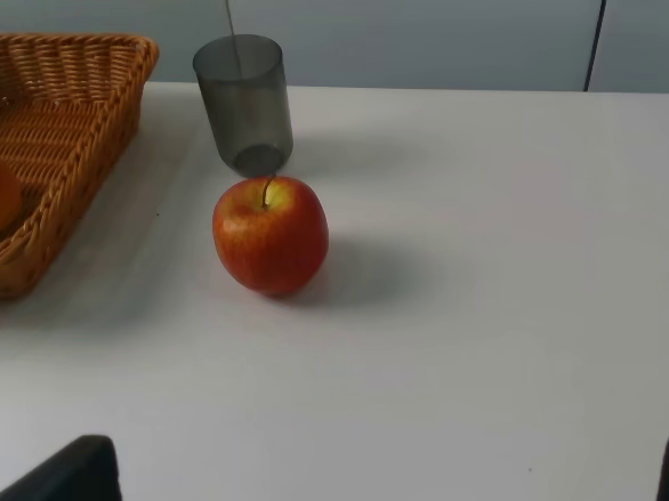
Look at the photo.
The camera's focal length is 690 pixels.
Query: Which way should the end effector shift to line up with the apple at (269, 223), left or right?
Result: left
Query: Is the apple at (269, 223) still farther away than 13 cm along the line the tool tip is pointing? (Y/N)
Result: Y
